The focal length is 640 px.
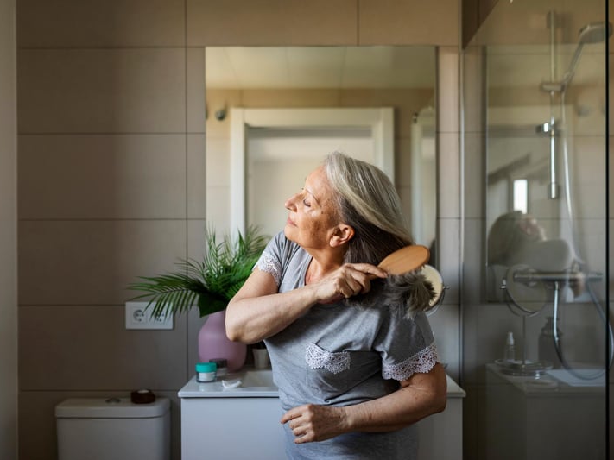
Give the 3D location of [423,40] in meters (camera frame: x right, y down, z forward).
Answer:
(0.39, -0.63, 2.11)

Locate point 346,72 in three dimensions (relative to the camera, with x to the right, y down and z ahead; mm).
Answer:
(133, -529, 2127)

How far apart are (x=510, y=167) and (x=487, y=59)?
15.4 inches

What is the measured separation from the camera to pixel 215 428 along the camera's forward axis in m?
1.73

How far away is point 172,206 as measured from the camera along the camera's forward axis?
2.14 meters

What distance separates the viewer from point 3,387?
6.74ft

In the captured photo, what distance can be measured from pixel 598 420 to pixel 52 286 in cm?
170

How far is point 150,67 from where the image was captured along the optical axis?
213cm

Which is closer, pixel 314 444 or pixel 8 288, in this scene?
pixel 314 444

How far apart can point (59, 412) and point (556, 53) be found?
172 cm

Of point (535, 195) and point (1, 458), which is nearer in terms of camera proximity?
point (535, 195)

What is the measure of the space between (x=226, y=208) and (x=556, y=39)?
3.81ft

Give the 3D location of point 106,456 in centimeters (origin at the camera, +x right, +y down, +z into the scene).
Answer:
(-61, 69, 194)

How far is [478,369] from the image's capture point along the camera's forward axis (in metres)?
1.90

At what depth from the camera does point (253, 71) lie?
2119 mm

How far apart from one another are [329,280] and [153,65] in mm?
1235

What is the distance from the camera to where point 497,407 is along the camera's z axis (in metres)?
1.73

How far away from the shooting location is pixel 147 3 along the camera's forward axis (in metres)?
2.13

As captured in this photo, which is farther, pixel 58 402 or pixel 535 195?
pixel 58 402

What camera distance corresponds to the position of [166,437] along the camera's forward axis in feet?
6.65

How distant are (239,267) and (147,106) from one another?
656mm
